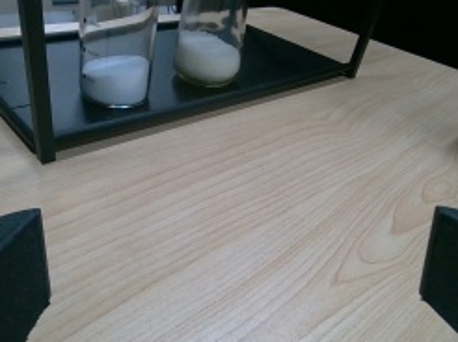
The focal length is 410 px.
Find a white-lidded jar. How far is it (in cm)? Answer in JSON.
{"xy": [213, 32], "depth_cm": 39.1}
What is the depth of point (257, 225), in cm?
27.3
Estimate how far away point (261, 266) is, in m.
0.243
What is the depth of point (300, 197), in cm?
30.7
